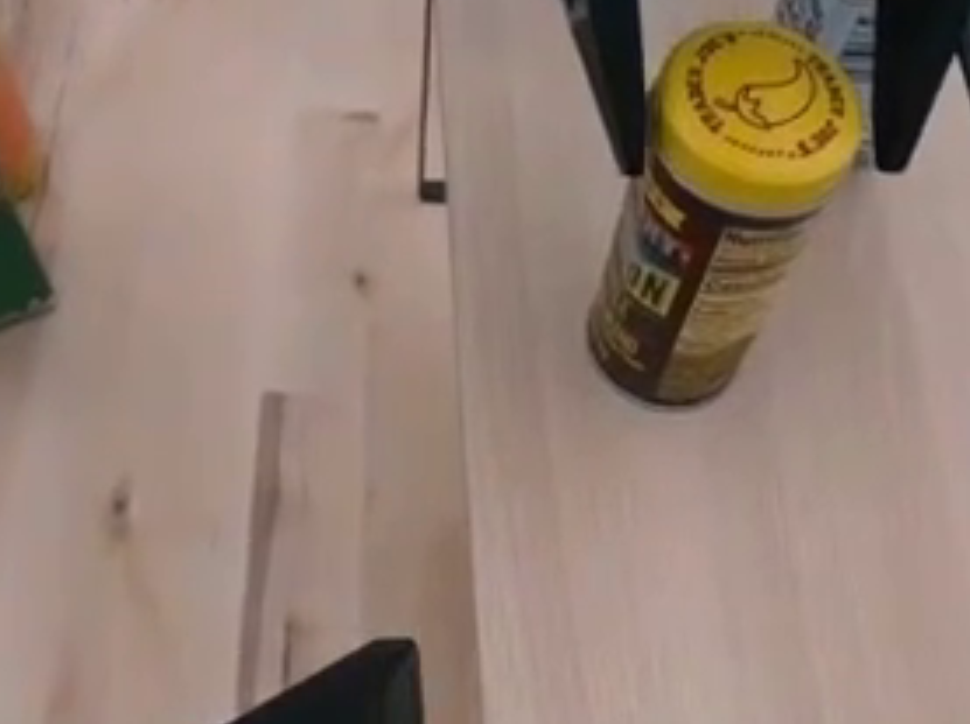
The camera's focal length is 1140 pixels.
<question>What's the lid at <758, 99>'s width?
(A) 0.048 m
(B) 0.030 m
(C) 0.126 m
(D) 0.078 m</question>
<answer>(A)</answer>
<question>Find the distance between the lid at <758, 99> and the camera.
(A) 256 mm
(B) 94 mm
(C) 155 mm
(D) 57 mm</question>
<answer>(A)</answer>
